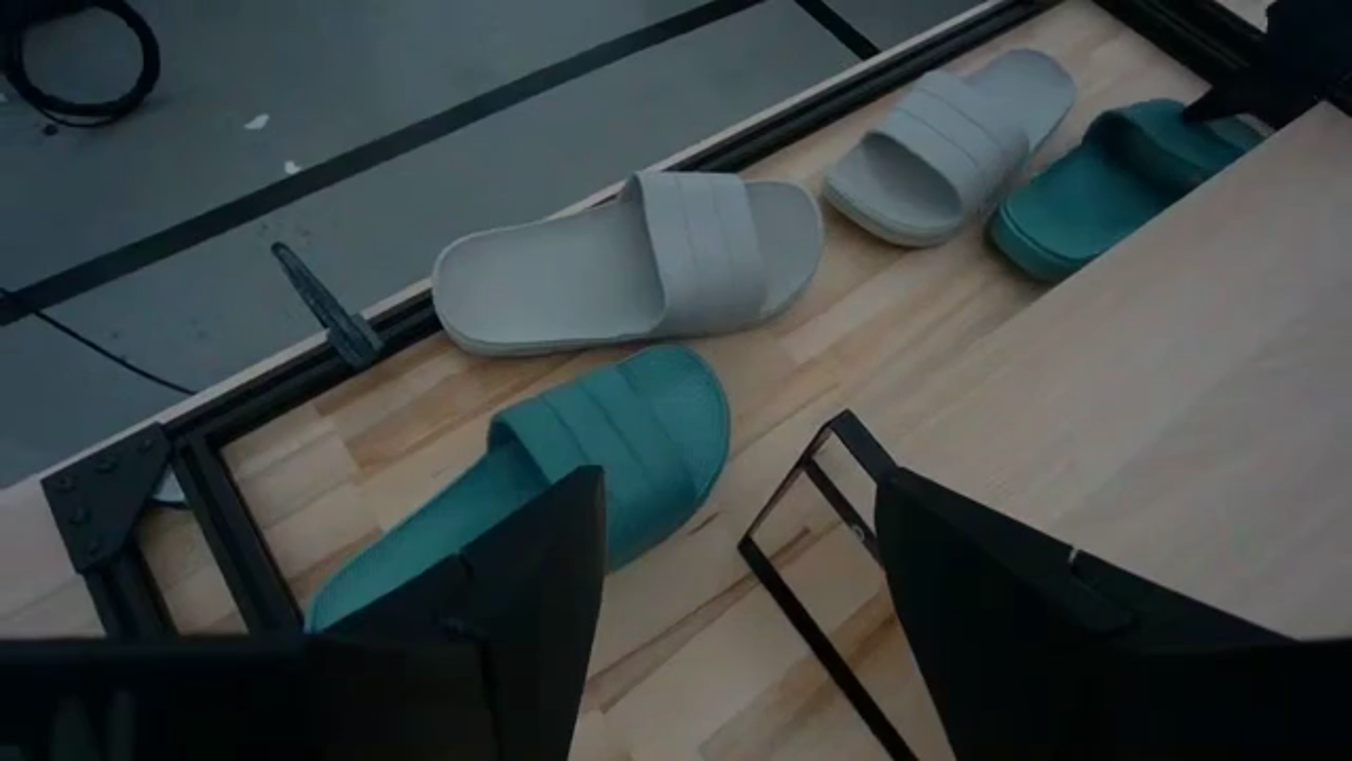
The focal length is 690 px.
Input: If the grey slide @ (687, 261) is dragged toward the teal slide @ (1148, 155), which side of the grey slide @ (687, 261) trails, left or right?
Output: Left.
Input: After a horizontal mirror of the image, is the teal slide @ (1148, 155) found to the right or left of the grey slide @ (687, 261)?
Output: Left.
